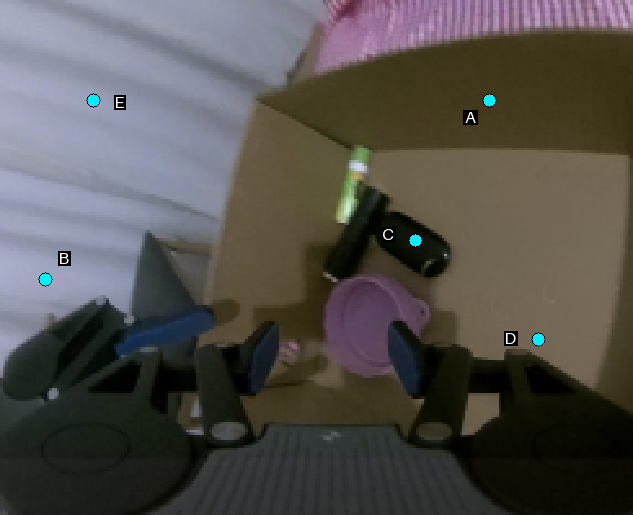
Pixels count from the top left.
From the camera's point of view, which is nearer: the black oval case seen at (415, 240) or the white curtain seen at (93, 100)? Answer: the black oval case
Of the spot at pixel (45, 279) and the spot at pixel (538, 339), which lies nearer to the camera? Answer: the spot at pixel (538, 339)
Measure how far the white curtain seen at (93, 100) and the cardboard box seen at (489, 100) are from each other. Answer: ~1.080 m
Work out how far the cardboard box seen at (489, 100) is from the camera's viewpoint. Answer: ~0.173 m
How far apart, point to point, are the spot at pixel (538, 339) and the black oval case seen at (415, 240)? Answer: ~0.116 m
